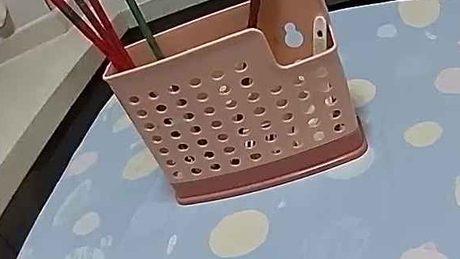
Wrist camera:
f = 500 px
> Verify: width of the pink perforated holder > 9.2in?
No.
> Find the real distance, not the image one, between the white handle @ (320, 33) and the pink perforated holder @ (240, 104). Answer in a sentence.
The actual distance between the white handle and the pink perforated holder is close to 3.7in.
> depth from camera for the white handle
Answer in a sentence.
Looking through the camera, the white handle is about 16.2in away.
